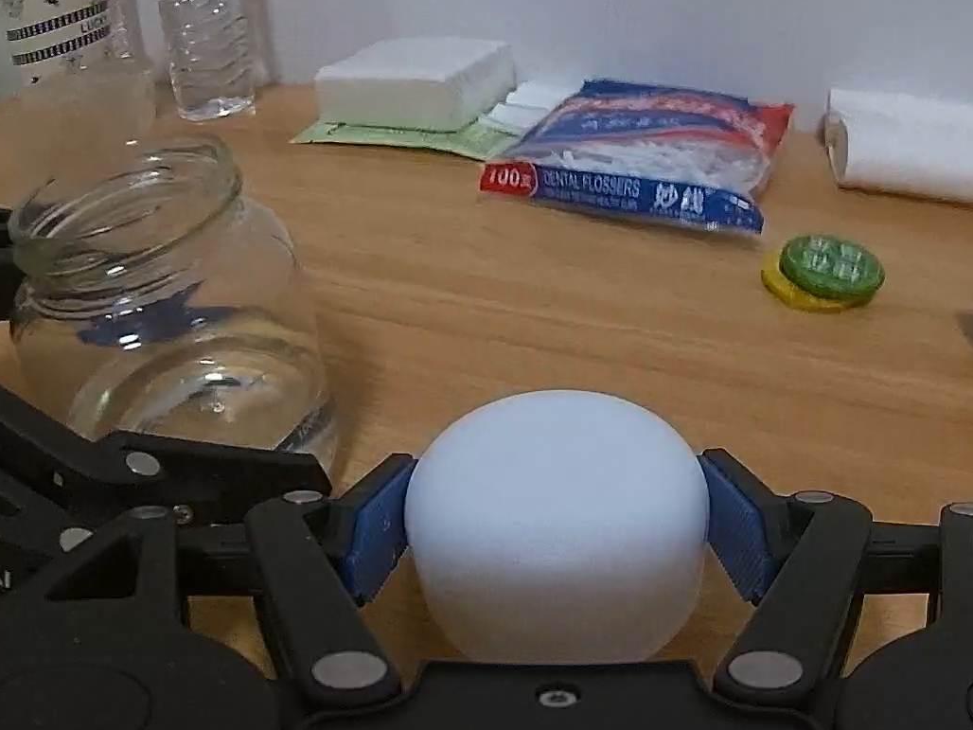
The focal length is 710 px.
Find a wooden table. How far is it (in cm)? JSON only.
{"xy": [566, 311], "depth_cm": 24.0}
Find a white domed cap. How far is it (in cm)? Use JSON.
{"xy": [557, 519], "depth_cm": 11.1}
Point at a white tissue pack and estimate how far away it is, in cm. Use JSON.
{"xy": [415, 83], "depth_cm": 35.5}
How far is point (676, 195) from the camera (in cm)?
27.2
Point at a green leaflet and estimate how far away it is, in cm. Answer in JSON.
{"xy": [396, 135], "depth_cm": 36.8}
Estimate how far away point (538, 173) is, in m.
0.298
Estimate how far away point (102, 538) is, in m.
0.077
